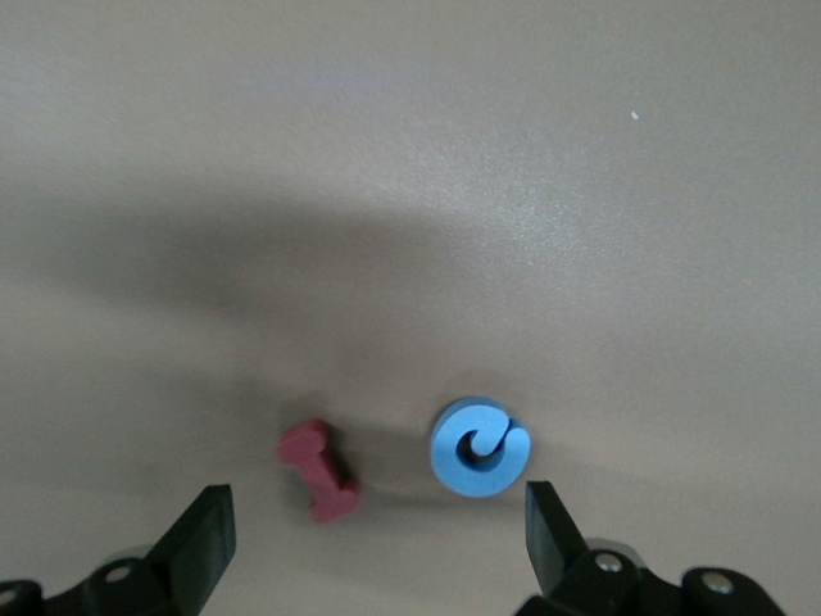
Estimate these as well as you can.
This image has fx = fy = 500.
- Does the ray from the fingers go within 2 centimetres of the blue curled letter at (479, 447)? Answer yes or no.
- No
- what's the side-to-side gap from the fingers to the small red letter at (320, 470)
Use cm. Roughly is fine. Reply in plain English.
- Lining my fingers up with the small red letter at (320, 470) takes a sideways move of 2 centimetres to the left.
